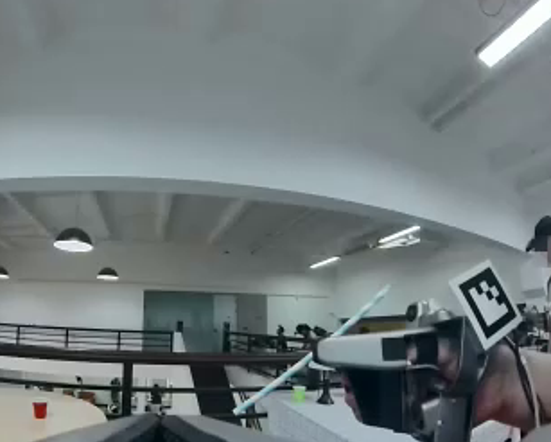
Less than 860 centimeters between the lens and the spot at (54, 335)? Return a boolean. True
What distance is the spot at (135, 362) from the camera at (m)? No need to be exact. 1.27
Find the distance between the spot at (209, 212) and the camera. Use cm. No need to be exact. 567
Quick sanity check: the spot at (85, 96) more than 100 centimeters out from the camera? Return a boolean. True
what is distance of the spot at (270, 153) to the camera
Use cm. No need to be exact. 216
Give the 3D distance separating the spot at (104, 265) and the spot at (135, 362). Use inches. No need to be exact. 228
